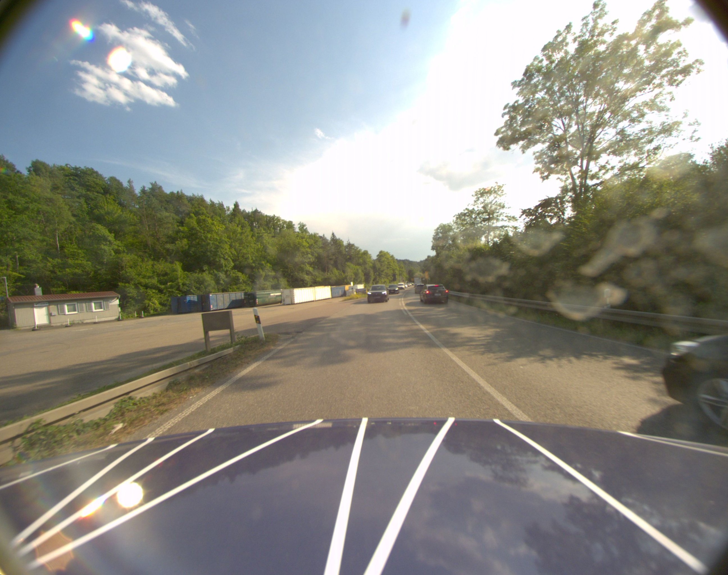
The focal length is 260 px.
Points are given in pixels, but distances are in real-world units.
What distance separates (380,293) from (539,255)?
13.6 m

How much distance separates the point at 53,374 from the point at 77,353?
14.9 feet

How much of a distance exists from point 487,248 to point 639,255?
13.5 m

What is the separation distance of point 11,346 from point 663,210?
3320 centimetres

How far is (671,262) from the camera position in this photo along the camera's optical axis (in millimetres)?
7158

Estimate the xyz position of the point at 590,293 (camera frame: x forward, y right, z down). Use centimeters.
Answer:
(904, 797, 12)

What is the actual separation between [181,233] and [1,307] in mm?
32759

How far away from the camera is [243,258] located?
2387 inches

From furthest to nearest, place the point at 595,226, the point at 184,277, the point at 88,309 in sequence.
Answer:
1. the point at 184,277
2. the point at 88,309
3. the point at 595,226

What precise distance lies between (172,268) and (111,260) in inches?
329

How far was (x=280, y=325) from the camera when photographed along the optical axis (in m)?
13.8

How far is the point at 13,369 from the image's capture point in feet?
31.5

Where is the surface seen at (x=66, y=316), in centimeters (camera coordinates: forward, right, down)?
(3083, -3599, 317)

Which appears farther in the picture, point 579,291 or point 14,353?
point 14,353

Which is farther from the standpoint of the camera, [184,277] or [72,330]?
[184,277]

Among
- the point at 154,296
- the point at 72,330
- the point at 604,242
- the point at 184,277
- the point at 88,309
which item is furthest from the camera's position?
the point at 184,277

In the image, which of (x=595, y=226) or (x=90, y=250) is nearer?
(x=595, y=226)

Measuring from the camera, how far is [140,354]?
421 inches

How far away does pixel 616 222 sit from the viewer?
27.0 feet

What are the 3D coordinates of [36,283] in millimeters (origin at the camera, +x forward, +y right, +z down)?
(35905, -46226, -1028)

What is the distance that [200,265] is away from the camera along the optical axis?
168 ft

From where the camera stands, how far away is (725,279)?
624 cm

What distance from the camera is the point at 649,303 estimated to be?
7538mm
